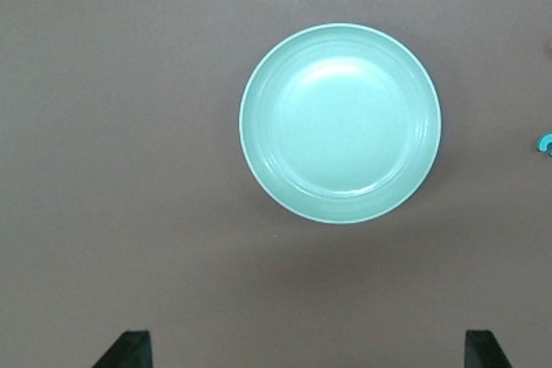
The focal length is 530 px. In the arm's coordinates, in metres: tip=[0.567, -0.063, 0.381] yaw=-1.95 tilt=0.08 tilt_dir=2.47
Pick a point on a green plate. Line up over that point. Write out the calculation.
Green plate: at (340, 122)
Spot straight below the gripper: (341, 142)
Gap right in the image ≈ -0.001 m
Gap up in the image ≈ 0.021 m
Image right, in the arm's axes = (cos(yaw), sin(yaw)) = (cos(-1.95), sin(-1.95)) = (-0.370, -0.929)
Image up, in the arm's axes = (-sin(yaw), cos(yaw)) = (0.929, -0.370)
Move = gap right · image right + gap up · image up = -0.001 · (-0.370, -0.929) + 0.021 · (0.929, -0.370) = (0.020, -0.007) m
New position = tip + move = (0.567, -0.063) + (0.020, -0.007) = (0.587, -0.070) m
Distance to move = √(0.020² + (-0.007)²) = 0.021 m
Lined up already (within 0.02 m)? 0.021 ≥ 0.02, so no
